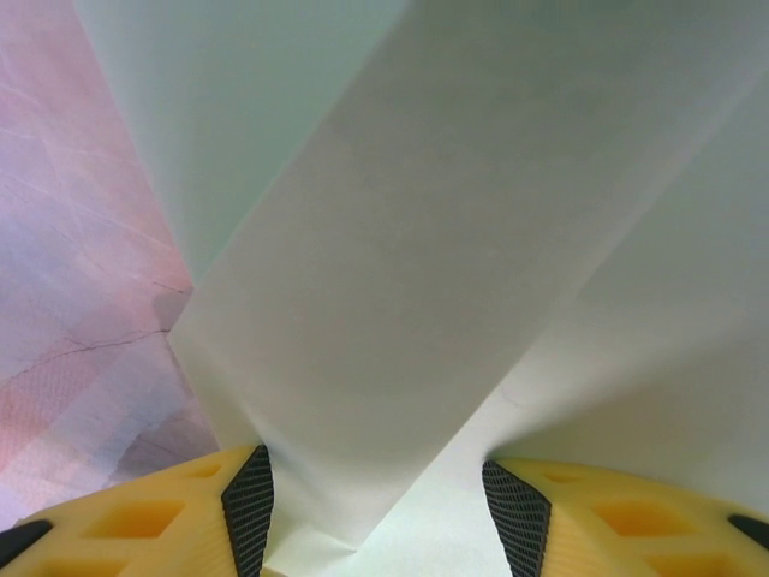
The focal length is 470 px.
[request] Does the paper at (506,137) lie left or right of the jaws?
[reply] right
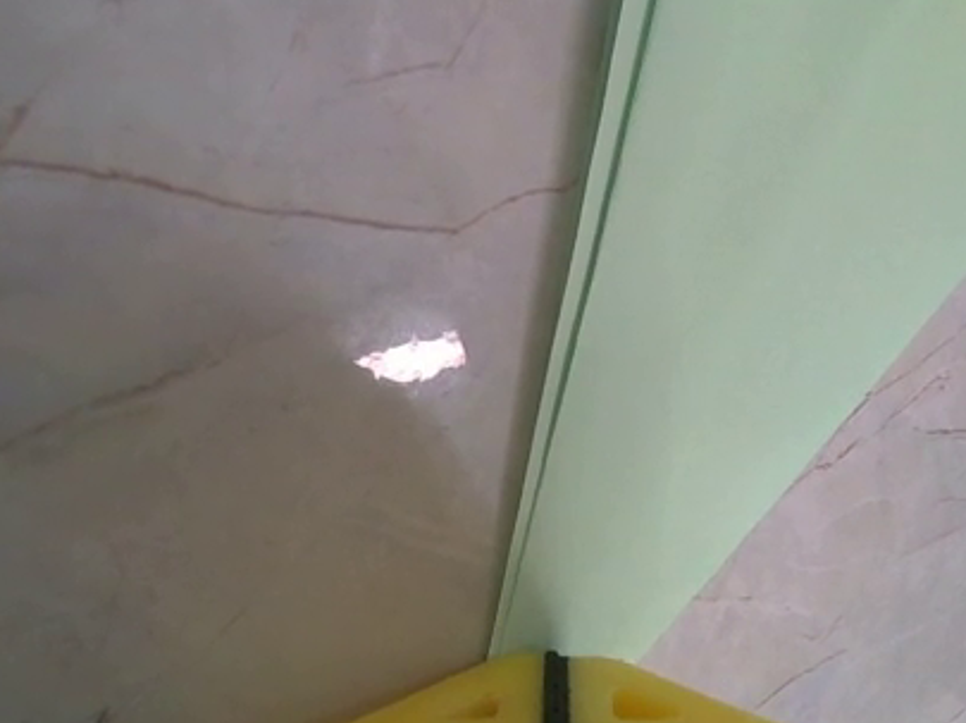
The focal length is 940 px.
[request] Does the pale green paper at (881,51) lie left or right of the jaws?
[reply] right
